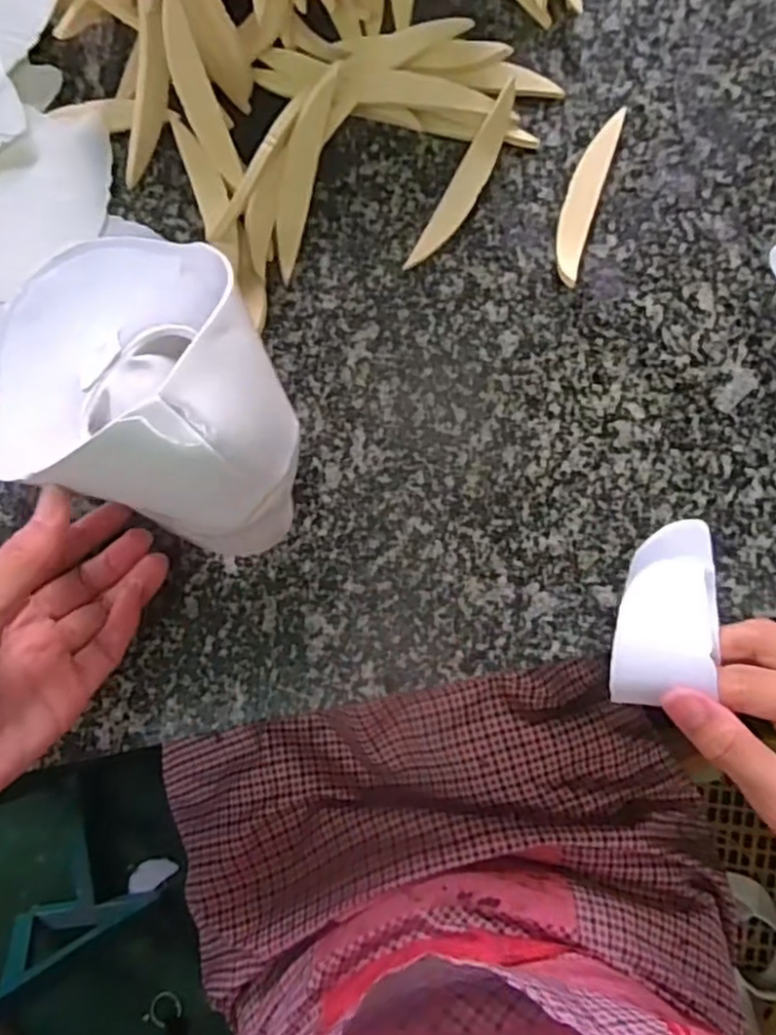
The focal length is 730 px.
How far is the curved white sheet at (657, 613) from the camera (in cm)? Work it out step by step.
Endpoints: (662, 527), (661, 705)
Physical size ≈ 7.7 cm
Size in pixels = √((662 - 661)² + (705 - 527)²) = 178 px
Depth = focal length × physical size / size in pixels = 730 × 7.7 / 178 = 31.6 cm
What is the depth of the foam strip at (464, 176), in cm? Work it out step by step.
Endpoints: (514, 79), (411, 268)
Physical size ≈ 9.9 cm
Size in pixels = √((514 - 411)² + (268 - 79)²) = 215 px
Depth = focal length × physical size / size in pixels = 730 × 9.9 / 215 = 33.6 cm
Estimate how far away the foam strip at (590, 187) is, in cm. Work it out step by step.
Endpoints: (622, 107), (567, 287)
Physical size ≈ 8.6 cm
Size in pixels = √((622 - 567)² + (287 - 107)²) = 188 px
Depth = focal length × physical size / size in pixels = 730 × 8.6 / 188 = 33.4 cm
